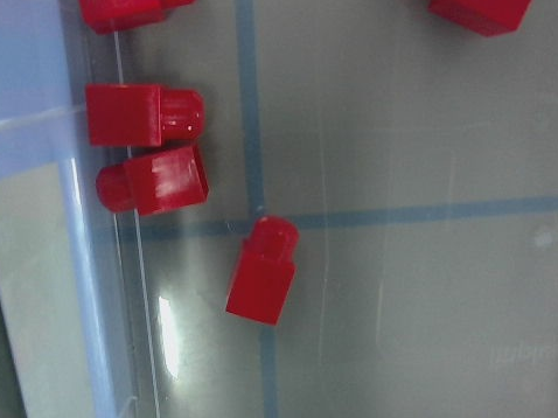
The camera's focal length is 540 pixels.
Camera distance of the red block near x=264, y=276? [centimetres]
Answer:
30.0
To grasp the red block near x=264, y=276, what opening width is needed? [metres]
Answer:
0.032
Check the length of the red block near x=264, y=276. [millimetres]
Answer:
59
